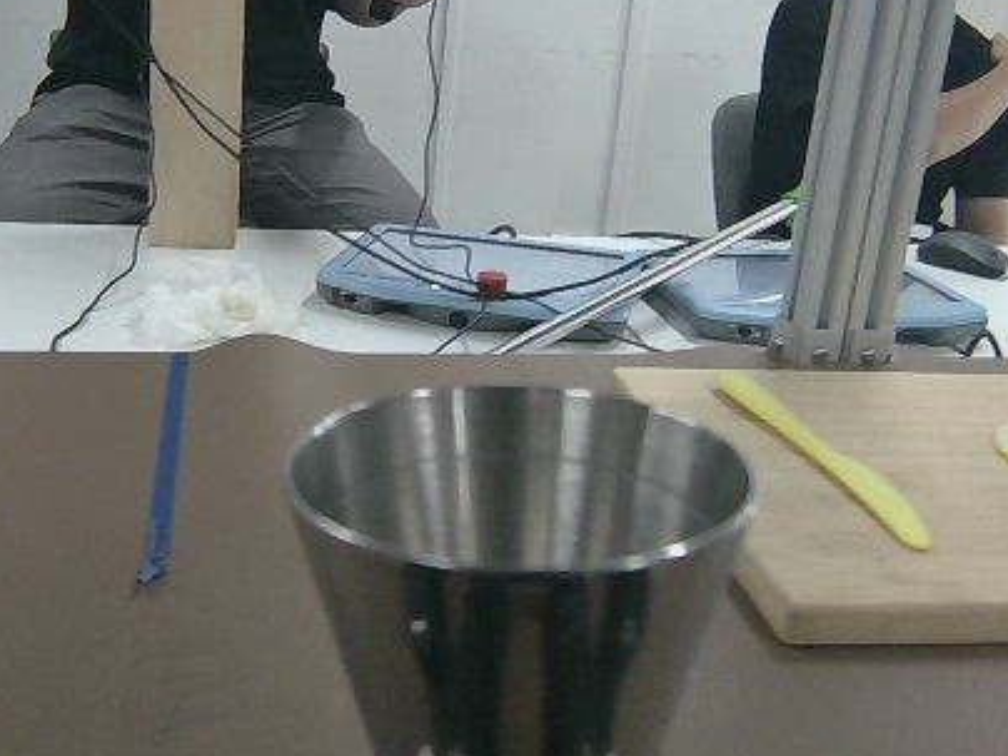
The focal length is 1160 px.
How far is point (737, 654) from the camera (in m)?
0.418
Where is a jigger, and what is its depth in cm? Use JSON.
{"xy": [545, 597], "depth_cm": 17.5}
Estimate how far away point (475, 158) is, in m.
2.650
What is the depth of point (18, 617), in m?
0.412
